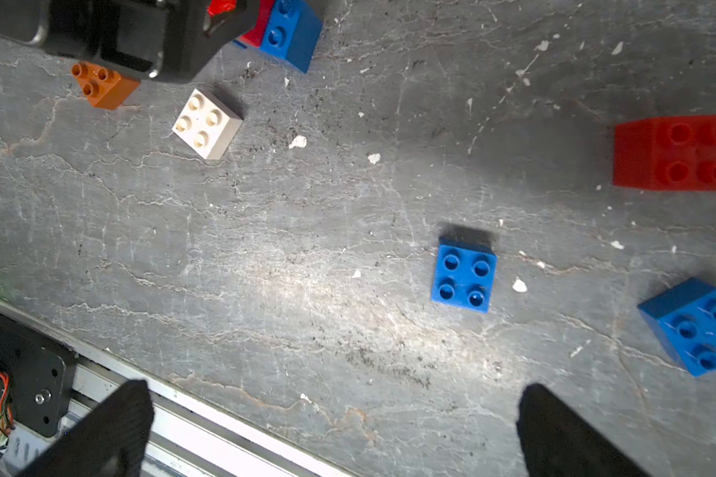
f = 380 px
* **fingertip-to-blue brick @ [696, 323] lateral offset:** Right 18 centimeters
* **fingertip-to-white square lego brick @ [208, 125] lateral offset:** Left 9 centimeters
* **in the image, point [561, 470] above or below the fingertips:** Below
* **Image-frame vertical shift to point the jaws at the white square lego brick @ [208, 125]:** Up
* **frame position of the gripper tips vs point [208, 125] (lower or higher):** Lower
